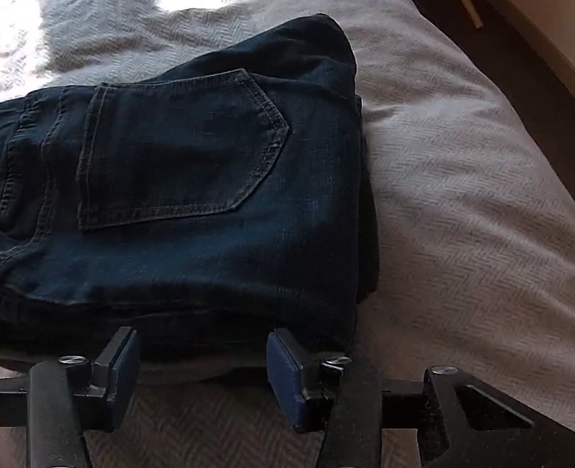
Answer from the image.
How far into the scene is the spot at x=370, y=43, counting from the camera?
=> 51.6 cm
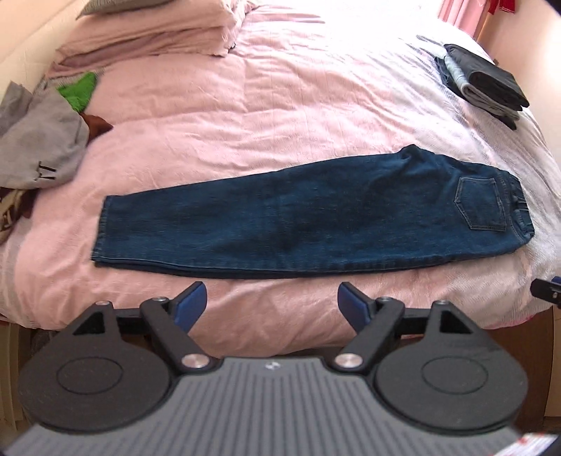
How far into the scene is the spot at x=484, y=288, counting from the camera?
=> 35.4 cm
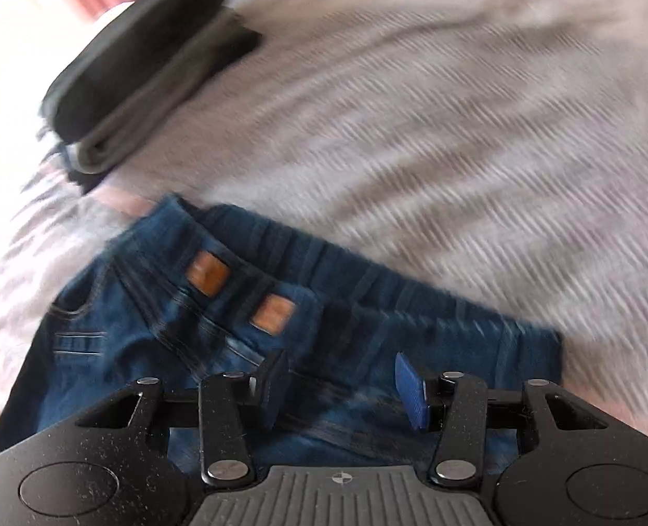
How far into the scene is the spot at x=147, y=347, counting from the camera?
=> 24.0 cm
